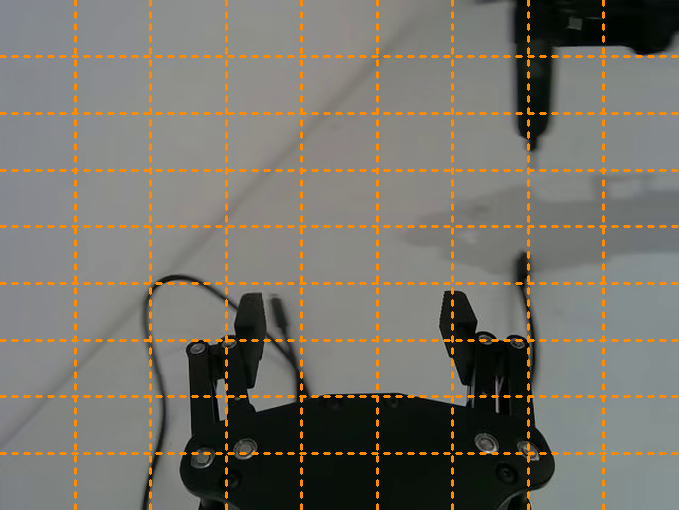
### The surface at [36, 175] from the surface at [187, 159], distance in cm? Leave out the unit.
16.6

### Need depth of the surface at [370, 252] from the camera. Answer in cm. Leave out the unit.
44.3

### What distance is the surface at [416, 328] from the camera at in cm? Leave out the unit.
36.8

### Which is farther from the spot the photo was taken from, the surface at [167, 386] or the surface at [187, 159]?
surface at [187, 159]

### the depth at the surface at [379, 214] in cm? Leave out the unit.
48.0

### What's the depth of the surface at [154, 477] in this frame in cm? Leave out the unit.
36.0

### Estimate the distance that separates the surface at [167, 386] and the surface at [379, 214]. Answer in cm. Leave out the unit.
29.3

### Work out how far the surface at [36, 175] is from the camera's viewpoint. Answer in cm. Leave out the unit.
39.2

